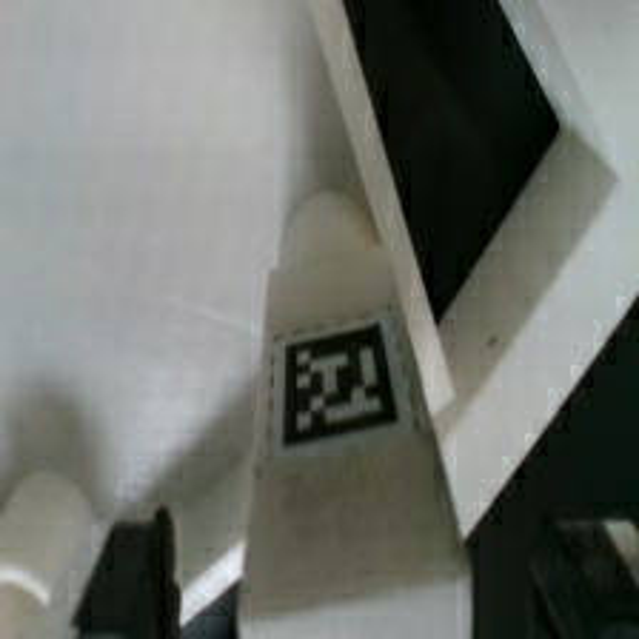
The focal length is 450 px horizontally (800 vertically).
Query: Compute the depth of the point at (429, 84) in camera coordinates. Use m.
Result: Around 0.131 m
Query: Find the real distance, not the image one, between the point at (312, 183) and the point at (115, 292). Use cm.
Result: Around 6.5 cm
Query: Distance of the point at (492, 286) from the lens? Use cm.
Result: Around 13.7 cm
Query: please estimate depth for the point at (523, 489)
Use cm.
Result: Around 17.0 cm
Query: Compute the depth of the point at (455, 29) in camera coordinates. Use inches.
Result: Around 5.0 in
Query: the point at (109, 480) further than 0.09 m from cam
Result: Yes
